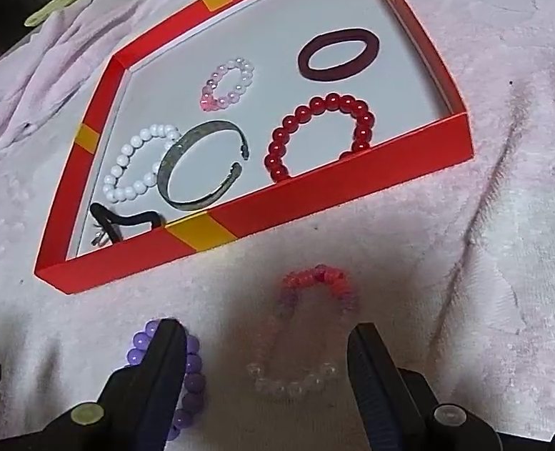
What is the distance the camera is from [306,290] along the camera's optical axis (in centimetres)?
19.0

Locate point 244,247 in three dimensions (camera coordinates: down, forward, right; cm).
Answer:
(1.1, 21.9, -1.6)

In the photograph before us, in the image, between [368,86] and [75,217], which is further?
[75,217]

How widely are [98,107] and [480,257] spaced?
0.339 metres

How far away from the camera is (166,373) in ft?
0.329

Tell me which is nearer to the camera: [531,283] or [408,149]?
[531,283]

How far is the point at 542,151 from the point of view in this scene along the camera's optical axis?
0.559 ft

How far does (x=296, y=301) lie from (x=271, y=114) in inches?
4.85

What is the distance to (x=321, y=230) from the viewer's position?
0.203m

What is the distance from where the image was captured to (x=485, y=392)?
0.132 m

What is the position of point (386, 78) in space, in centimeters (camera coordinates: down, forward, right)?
(-8.2, 23.3, 6.2)

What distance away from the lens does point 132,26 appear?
556 millimetres

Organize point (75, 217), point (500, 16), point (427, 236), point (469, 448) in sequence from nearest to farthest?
1. point (469, 448)
2. point (427, 236)
3. point (500, 16)
4. point (75, 217)

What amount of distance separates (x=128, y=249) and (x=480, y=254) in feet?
0.566

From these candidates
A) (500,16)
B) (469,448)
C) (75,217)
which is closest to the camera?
(469,448)

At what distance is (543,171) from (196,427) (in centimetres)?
19.0

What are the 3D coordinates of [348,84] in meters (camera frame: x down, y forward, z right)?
(-0.081, 0.244, 0.042)

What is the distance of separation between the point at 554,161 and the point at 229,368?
172 mm

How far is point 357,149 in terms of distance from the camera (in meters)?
0.209

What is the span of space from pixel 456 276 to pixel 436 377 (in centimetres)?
4.1

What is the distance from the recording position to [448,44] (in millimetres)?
234

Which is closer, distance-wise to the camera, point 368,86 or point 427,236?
point 427,236

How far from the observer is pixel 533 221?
15.6cm
